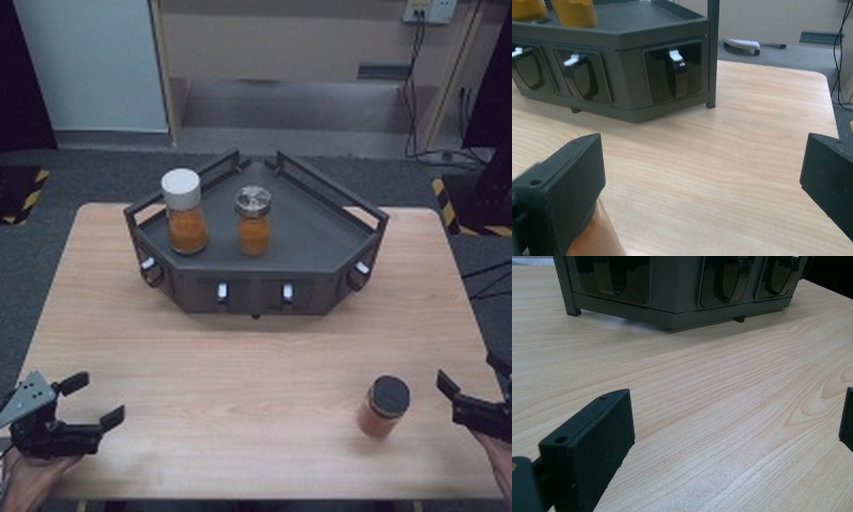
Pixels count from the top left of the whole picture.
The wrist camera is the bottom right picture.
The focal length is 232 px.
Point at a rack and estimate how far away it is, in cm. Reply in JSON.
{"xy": [673, 288], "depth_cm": 25.8}
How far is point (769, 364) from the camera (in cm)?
28.5
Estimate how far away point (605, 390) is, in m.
0.20
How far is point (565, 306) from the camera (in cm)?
28.5
